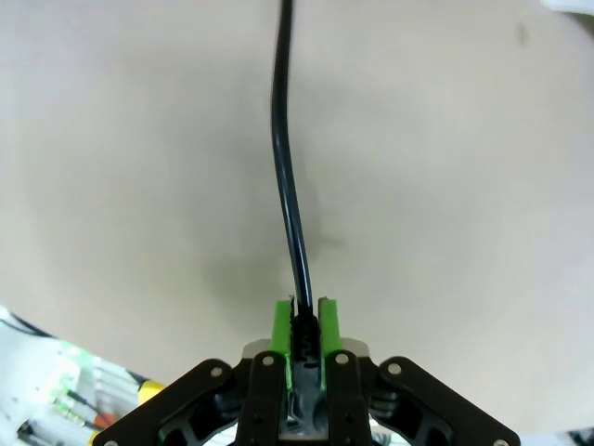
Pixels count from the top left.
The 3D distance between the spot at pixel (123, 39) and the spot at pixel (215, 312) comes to nineteen centimetres.
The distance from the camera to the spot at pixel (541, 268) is twenty-two centimetres.
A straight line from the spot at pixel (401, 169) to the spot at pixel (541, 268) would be fifteen centimetres long.
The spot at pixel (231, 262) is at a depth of twenty-two centimetres.
